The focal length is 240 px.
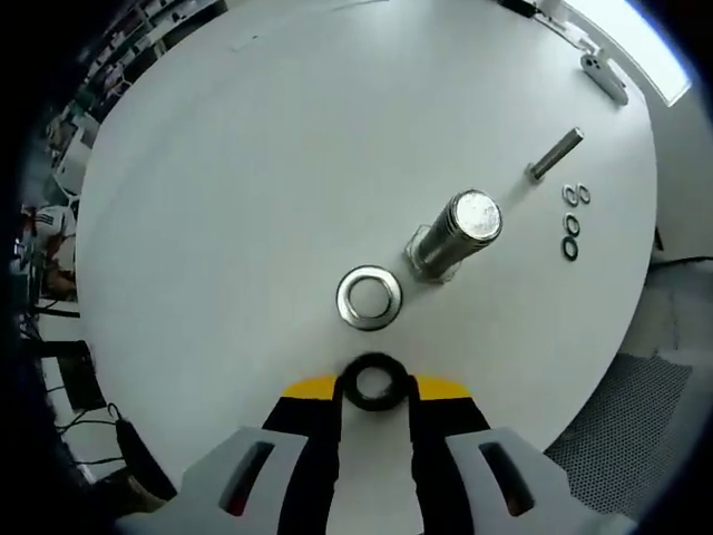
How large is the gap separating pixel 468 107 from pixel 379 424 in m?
0.243

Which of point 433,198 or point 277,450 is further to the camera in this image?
point 433,198

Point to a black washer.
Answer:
(373, 361)

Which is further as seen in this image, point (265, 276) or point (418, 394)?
point (265, 276)

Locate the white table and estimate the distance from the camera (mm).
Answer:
(223, 201), 143 mm

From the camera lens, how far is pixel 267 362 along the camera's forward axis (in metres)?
0.127

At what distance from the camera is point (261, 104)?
0.513 ft

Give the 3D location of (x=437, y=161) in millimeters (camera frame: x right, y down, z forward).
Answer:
(45, -75, 142)

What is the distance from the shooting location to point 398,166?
142 millimetres

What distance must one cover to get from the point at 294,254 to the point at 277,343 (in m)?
0.054

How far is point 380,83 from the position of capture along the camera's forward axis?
15.5cm

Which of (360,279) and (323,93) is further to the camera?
(323,93)

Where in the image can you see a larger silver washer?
(371, 323)

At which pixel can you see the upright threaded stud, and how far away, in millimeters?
[456,232], 70 millimeters

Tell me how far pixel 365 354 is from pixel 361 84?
0.685ft

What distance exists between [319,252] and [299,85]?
0.540 ft

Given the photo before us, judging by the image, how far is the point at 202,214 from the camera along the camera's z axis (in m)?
0.142

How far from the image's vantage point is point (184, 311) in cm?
13.2

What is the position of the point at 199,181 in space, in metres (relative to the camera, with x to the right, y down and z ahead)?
(-0.141, -0.075, 0.147)

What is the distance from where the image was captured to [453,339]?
0.414 feet

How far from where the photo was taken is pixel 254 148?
148 millimetres
